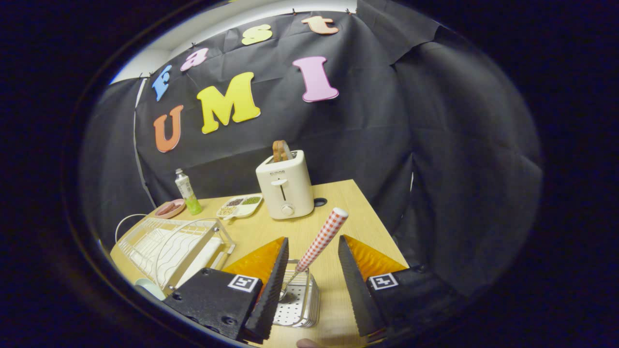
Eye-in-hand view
**Question:** Would pulling the spoon at pixel (321, 239) toward the small green bottle at pixel (187, 192) mean dragging it to the right in the image?
**Answer:** no

**Question:** If one person said the small green bottle at pixel (187, 192) is left of the spoon at pixel (321, 239) and another said the spoon at pixel (321, 239) is left of the small green bottle at pixel (187, 192), which claim would be right, the first claim or the second claim?
**Answer:** the first claim

